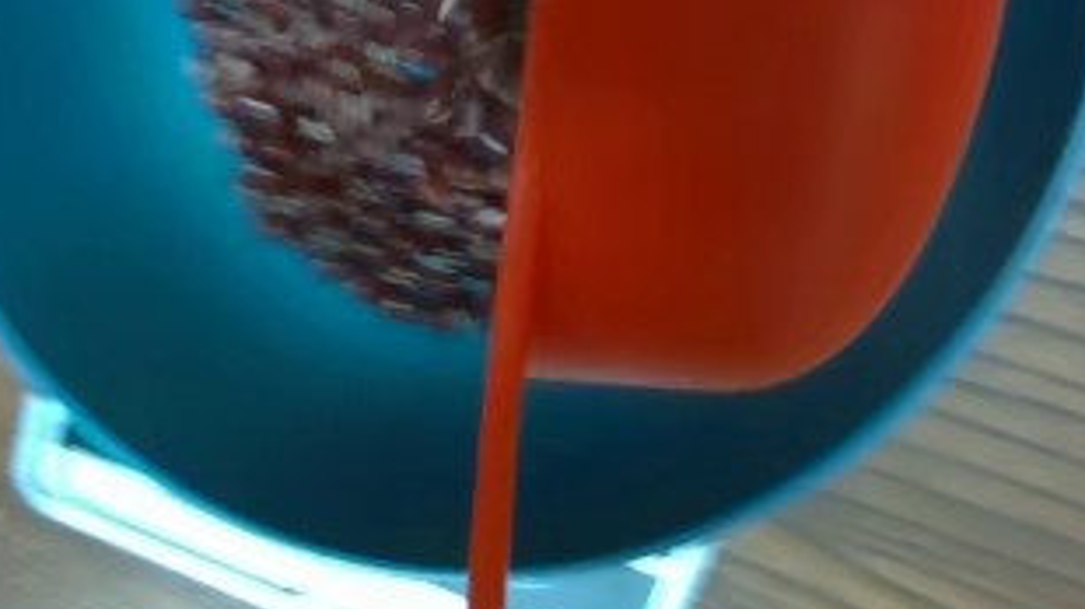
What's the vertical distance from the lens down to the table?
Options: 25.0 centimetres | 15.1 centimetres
25.0 centimetres
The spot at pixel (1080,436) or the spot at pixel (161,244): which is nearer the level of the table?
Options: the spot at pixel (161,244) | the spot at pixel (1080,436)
the spot at pixel (1080,436)
